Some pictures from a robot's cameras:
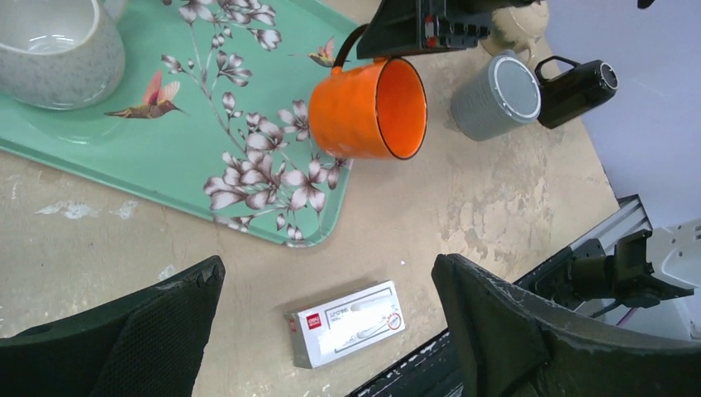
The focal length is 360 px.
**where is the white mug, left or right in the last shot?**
left

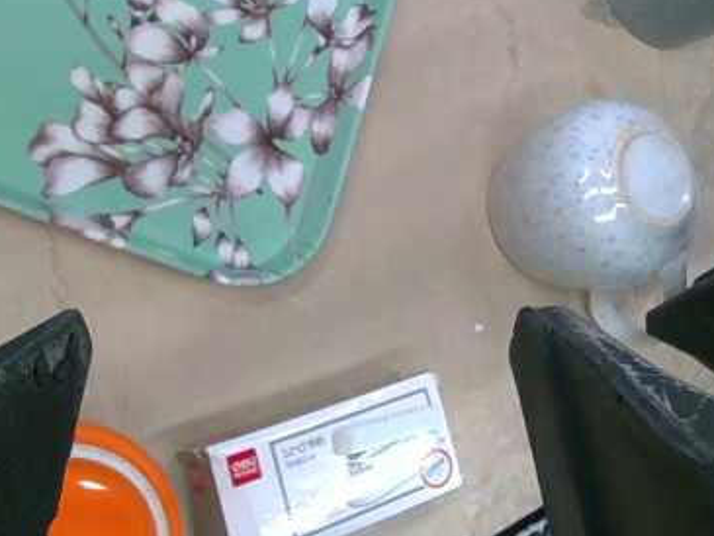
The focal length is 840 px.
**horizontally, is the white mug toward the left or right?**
right

